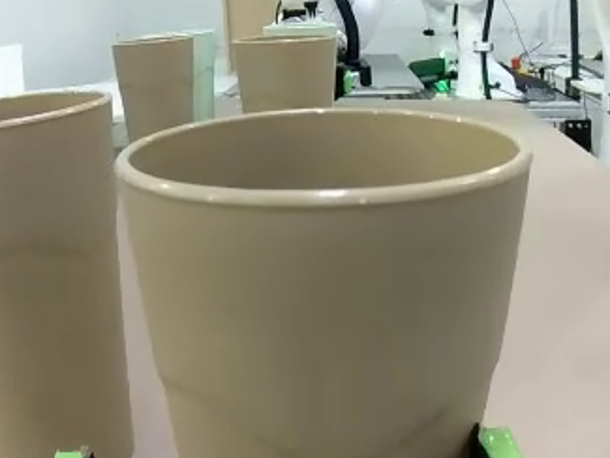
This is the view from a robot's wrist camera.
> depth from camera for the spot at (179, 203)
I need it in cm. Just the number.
10.2
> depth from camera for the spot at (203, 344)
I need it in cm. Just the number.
11.7
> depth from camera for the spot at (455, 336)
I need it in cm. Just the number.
11.5
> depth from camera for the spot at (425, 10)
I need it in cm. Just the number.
327.2
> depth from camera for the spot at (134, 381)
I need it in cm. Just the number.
35.7
